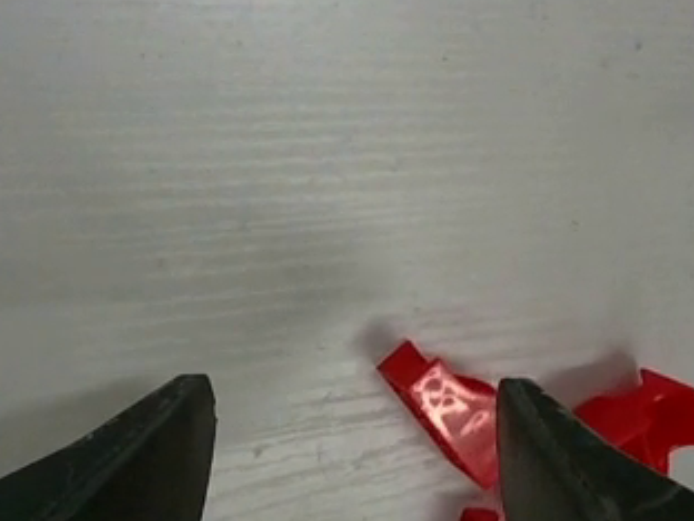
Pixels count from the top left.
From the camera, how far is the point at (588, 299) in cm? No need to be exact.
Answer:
20 centimeters
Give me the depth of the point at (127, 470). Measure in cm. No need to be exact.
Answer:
10 centimeters
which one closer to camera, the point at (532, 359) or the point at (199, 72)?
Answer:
The point at (199, 72)
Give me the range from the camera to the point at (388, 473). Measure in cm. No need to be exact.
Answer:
19 centimeters
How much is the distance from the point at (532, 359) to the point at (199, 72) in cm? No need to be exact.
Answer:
10 centimeters
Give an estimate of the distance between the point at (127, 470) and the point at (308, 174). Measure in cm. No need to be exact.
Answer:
8 centimeters
